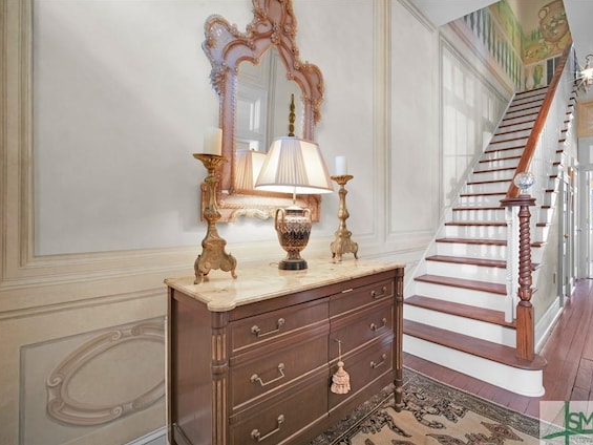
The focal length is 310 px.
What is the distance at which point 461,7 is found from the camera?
3189mm

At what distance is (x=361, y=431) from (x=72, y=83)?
2129 millimetres

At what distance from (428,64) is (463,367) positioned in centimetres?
309

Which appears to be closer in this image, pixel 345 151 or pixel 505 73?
pixel 345 151

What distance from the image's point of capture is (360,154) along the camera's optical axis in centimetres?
258

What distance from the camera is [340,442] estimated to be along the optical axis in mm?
1605

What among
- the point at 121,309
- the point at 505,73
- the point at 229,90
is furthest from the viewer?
the point at 505,73

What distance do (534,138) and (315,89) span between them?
7.00 feet

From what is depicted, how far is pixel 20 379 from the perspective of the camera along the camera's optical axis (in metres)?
1.20

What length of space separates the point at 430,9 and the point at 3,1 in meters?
3.59

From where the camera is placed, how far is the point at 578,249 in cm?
538

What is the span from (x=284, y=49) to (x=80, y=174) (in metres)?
1.36

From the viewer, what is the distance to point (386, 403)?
1.91 m

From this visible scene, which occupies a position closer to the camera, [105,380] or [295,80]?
[105,380]

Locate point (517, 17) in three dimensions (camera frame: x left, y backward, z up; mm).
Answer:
(-4758, -6477, 4404)

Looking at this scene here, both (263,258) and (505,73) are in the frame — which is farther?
(505,73)

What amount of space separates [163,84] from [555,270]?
4181mm

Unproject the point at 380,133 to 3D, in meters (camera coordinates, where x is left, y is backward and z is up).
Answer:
(-0.76, -2.77, 0.79)

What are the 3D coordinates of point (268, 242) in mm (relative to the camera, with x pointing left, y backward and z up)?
(169, -1906, -124)

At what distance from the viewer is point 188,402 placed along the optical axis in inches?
50.6

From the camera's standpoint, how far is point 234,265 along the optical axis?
1.41 metres

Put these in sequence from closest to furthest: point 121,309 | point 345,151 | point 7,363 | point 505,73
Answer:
point 7,363 < point 121,309 < point 345,151 < point 505,73

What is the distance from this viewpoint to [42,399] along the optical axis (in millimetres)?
1242
